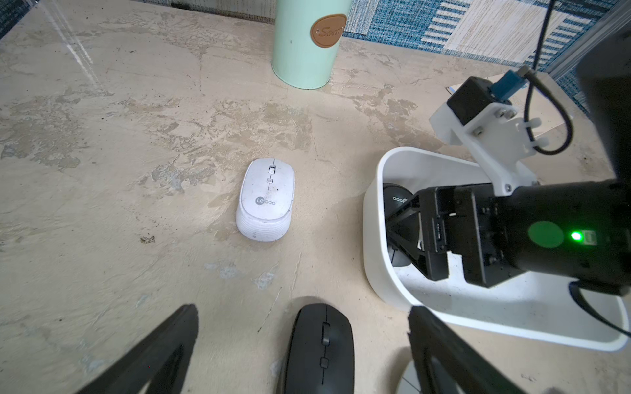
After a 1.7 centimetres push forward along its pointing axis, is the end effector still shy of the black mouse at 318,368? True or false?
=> true
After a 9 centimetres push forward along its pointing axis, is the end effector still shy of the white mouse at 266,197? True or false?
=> true
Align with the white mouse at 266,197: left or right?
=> left
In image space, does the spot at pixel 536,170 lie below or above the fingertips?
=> above
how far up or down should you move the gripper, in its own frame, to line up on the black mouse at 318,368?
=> down: 10.1 centimetres
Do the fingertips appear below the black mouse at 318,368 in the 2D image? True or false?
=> false
